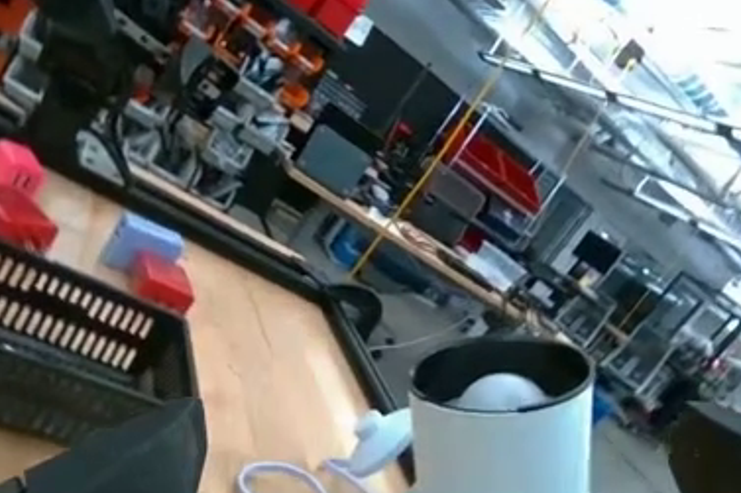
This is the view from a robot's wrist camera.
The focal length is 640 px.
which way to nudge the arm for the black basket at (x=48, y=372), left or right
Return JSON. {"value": "left"}
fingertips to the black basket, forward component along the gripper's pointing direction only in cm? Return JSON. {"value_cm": 18}
